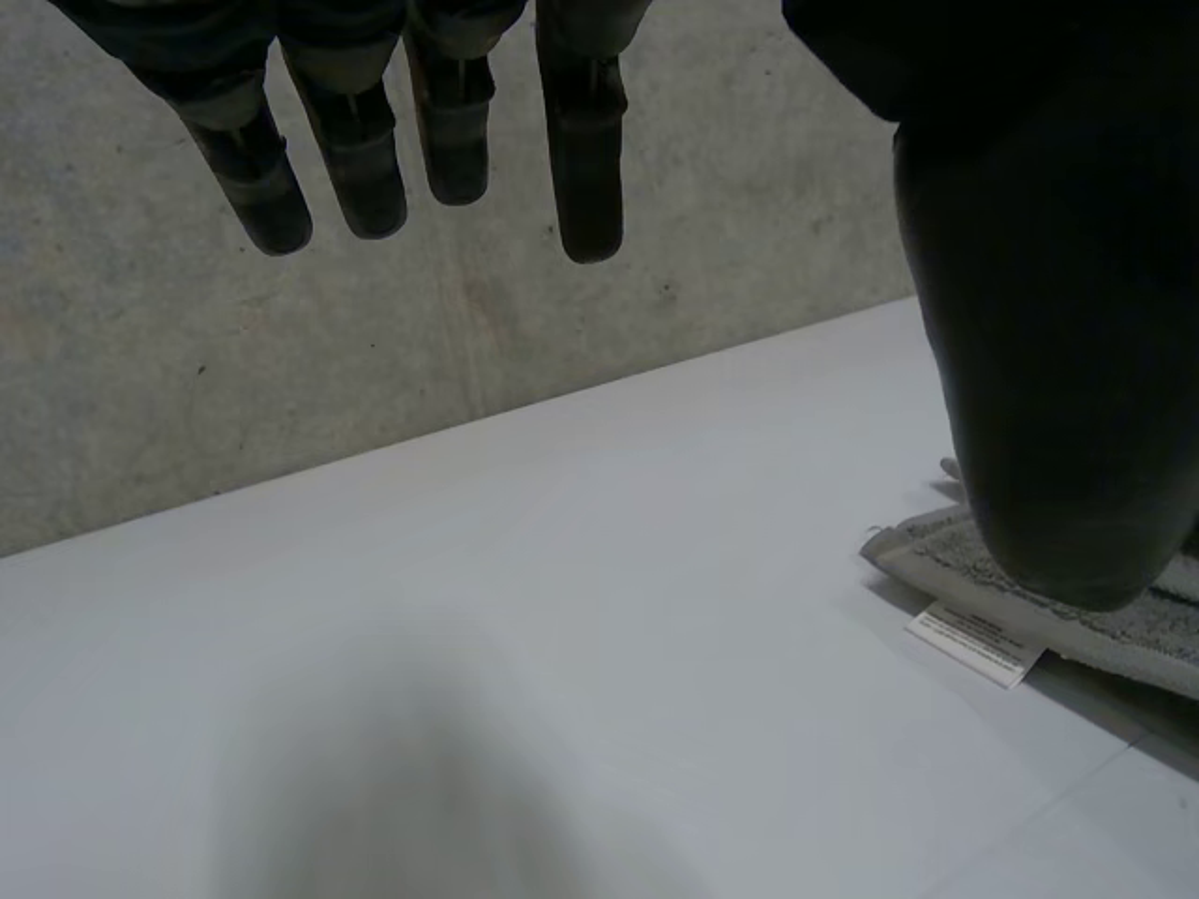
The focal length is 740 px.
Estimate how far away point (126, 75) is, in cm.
50.0
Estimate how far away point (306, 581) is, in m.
0.413
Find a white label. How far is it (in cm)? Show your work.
Position in the image: (976, 641)
Endpoints: (919, 614), (1028, 669)
Apparent size = √((1028 − 919)² + (669 − 614)²) = 122 px
Actual size ≈ 4.4 cm
Depth = focal length × actual size ÷ apparent size = 740 × 4.4 ÷ 122 = 26.7 cm
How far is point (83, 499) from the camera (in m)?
0.551
